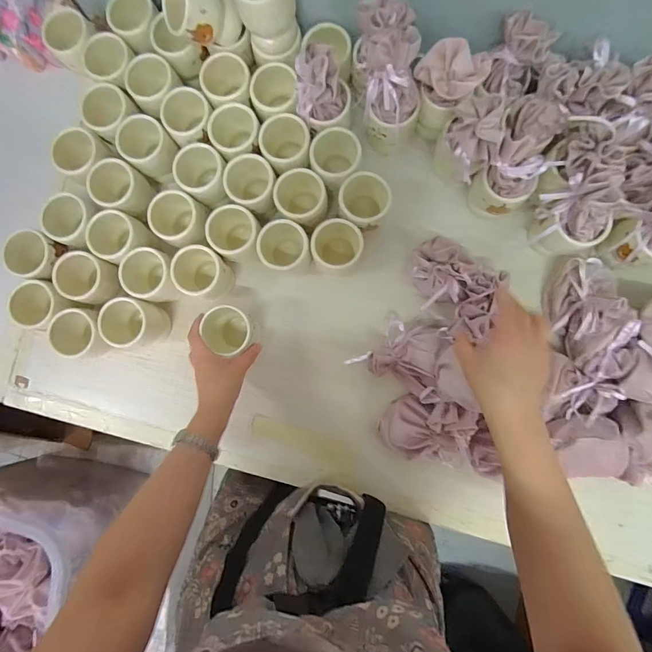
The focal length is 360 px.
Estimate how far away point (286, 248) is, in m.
0.508
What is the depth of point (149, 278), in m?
0.528
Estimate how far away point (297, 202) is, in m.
0.505
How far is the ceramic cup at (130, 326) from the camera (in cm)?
56.2
